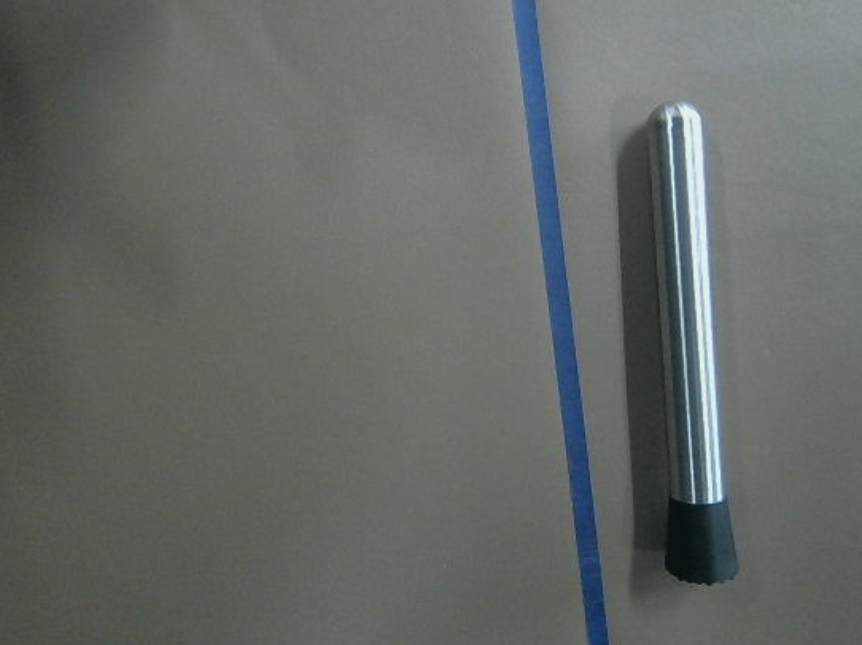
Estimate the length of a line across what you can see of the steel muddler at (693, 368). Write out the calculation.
True size ≈ 21.1 cm
Opposite edges: (682, 103), (702, 583)
Size in the image = √((702 − 682)² + (583 − 103)²) = 480 px
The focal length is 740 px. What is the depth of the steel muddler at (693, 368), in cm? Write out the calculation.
Distance from the camera = focal length × true size ÷ size in the image = 740 × 21.1 ÷ 480 = 32.5 cm
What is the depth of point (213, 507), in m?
0.337
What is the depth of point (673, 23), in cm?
32.6
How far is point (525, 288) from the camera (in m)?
0.334
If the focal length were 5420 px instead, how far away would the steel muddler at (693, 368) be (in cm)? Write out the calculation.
Distance from the camera = focal length × true size ÷ size in the image = 5420 × 21.1 ÷ 480 = 238.3 cm
